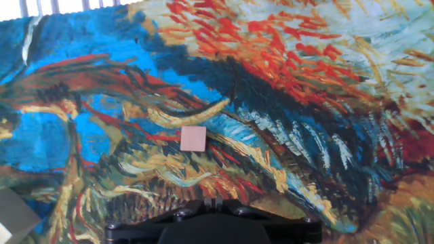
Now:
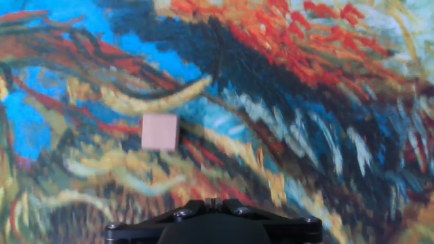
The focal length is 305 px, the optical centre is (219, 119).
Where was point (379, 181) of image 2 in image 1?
[358, 174]
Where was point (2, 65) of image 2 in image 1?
[74, 93]
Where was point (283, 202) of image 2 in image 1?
[285, 191]
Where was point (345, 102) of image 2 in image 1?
[329, 115]
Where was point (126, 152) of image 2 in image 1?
[166, 155]
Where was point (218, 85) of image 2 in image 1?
[234, 105]
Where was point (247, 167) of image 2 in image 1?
[257, 165]
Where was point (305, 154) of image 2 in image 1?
[301, 155]
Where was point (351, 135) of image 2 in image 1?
[335, 139]
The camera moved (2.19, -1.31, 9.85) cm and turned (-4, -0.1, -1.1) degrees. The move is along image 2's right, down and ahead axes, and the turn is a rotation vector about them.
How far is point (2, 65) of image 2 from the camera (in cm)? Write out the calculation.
In image 1: (74, 93)
Lens distortion: small
Corrected for the turn = (74, 93) rotated by (4, 0.1, 1.1) degrees = (74, 69)
Shift in x = 74 − 2 = 72 px
Pixels from centre = 74 − 219 = -145 px
Depth = (focal length × move right − pixels from centre × move ahead) ÷ shift = (305 × 2.19 − (-145) × 9.85) ÷ 72 = (667.95 − (-1428.25)) ÷ 72 = 2096.2 ÷ 72 = 29.1 cm
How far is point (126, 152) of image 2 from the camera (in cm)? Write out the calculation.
In image 1: (166, 155)
Lens distortion: small
Corrected for the turn = (166, 155) rotated by (4, 0.1, 1.1) degrees = (166, 133)
Shift in x = 166 − 126 = 40 px
Pixels from centre = 166 − 219 = -53 px
Depth = (focal length × move right − pixels from centre × move ahead) ÷ shift = (305 × 2.19 − (-53) × 9.85) ÷ 40 = (667.95 − (-522.05)) ÷ 40 = 1190 ÷ 40 = 29.8 cm
